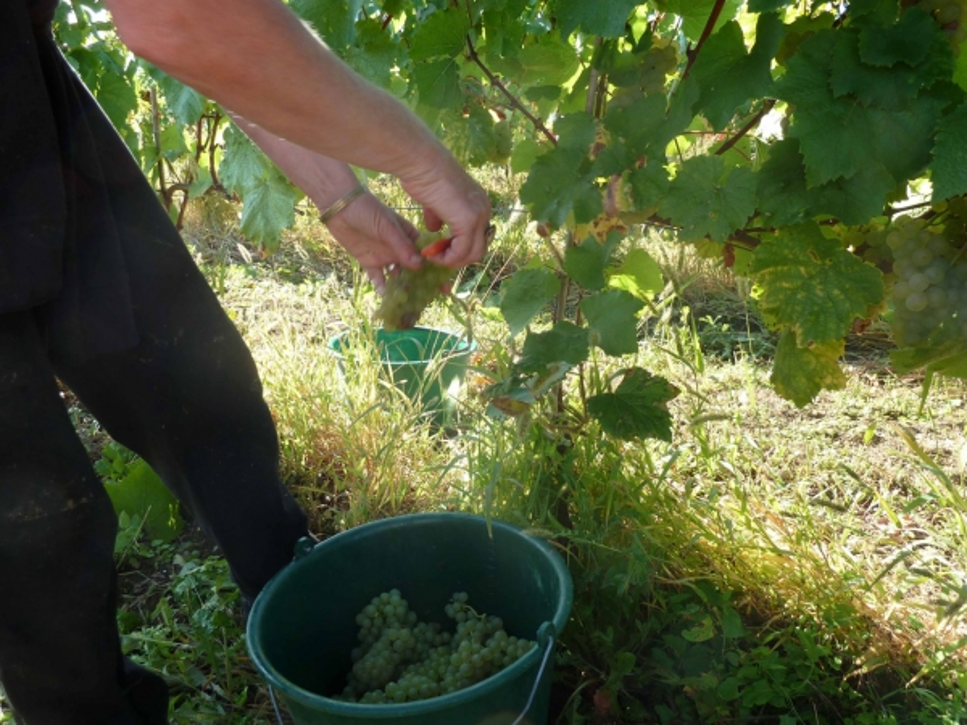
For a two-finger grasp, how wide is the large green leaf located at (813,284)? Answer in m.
about 0.11 meters

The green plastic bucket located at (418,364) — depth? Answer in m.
about 2.41 meters

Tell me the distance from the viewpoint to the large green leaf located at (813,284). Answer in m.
about 1.23 meters

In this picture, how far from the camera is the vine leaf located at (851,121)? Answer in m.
about 1.14 meters

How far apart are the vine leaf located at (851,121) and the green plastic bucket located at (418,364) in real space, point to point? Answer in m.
about 1.35 meters

